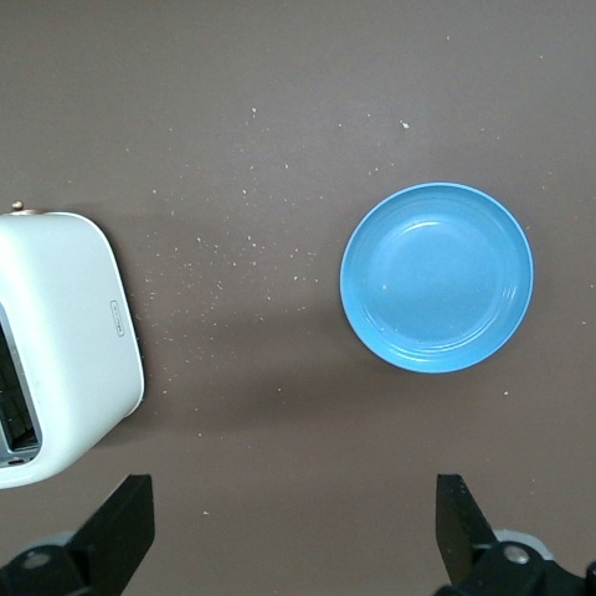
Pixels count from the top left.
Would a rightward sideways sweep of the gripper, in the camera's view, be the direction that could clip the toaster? no
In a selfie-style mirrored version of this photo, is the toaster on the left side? no
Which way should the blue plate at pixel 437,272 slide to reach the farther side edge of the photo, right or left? left
